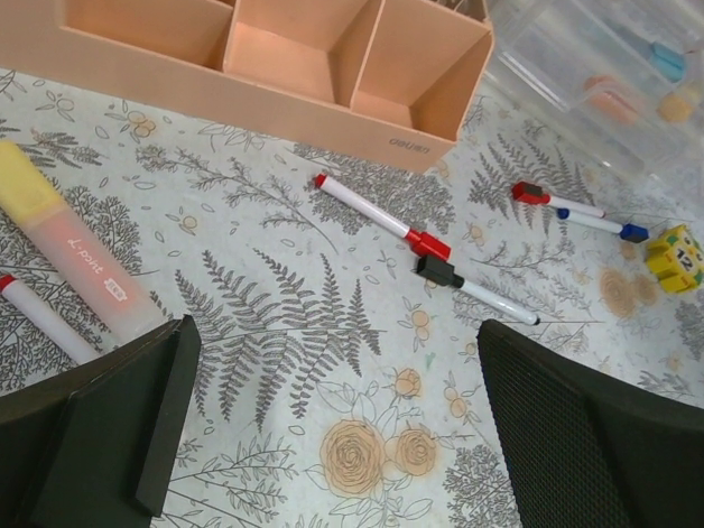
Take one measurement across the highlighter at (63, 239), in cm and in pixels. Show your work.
True size: about 2.3 cm
Endpoints: (45, 256), (83, 223)
Size in pixels = sqrt((83 - 45)^2 + (256 - 223)^2) = 50 px
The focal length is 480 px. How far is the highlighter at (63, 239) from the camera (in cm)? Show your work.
Distance from the camera = focal length * true size / size in pixels = 480 * 2.3 / 50 = 22.1 cm
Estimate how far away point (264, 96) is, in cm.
28.4
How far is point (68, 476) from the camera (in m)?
0.079
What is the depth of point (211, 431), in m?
0.239
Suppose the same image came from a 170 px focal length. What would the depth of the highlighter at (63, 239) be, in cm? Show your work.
Distance from the camera = focal length * true size / size in pixels = 170 * 2.3 / 50 = 7.8 cm
